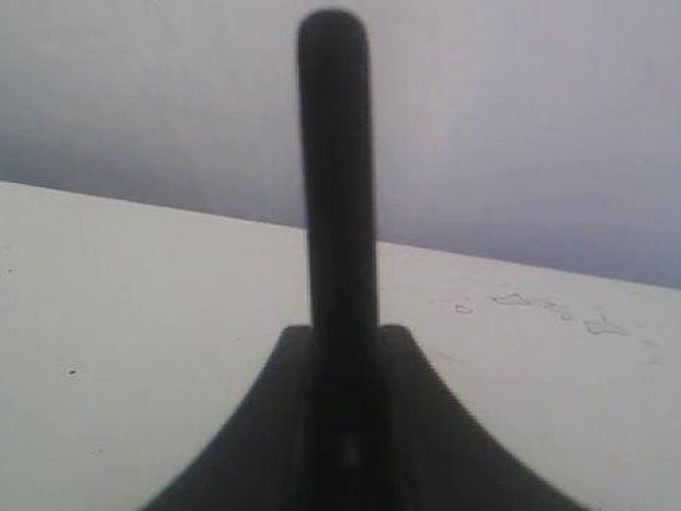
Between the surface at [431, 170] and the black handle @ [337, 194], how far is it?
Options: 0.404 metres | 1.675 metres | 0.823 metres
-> 0.404 metres
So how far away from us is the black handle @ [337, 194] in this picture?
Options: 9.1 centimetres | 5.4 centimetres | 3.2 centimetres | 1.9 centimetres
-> 9.1 centimetres
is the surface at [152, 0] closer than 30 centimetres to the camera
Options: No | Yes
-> No
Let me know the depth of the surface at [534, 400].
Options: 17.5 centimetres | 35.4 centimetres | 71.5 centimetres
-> 35.4 centimetres
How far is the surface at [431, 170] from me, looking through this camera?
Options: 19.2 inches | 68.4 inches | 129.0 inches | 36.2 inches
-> 19.2 inches
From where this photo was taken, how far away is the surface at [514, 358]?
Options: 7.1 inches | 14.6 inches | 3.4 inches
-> 14.6 inches
